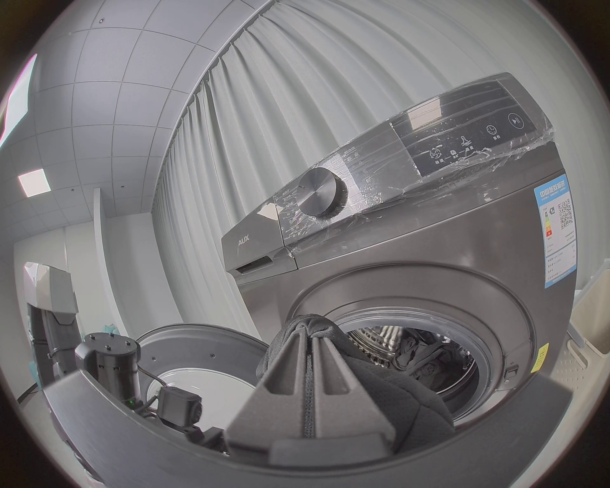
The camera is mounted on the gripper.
Of the point at (x=249, y=100) and the point at (x=203, y=200), the one farther from the camera is the point at (x=203, y=200).
The point at (x=261, y=112) and the point at (x=265, y=328) sit about 1121 mm from each other.
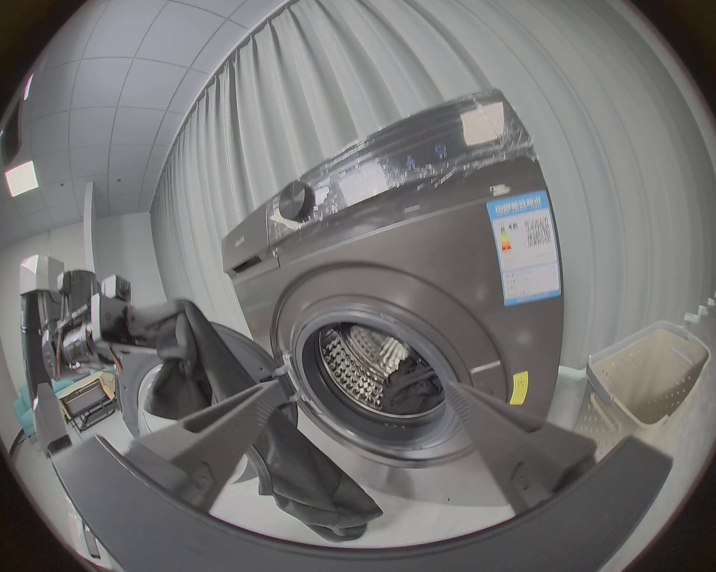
Of the point at (x=499, y=170) and the point at (x=318, y=413), the one farther from the camera is the point at (x=318, y=413).
The point at (x=388, y=119) and the point at (x=432, y=247) sit about 761 mm from each other.
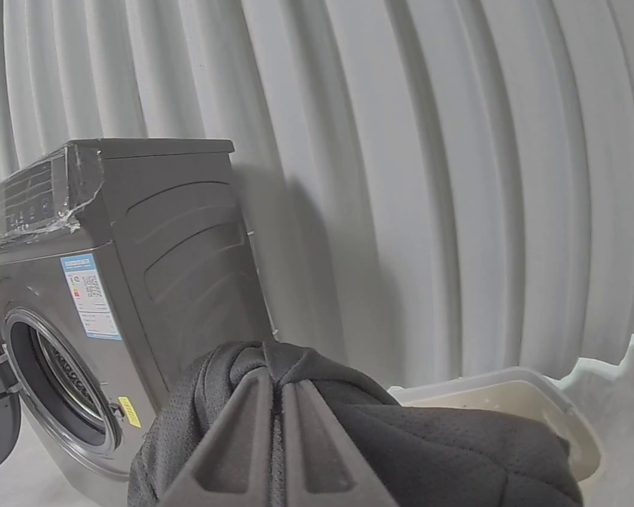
The point at (x=399, y=140) and the point at (x=340, y=20) sit about 344 mm from each other.
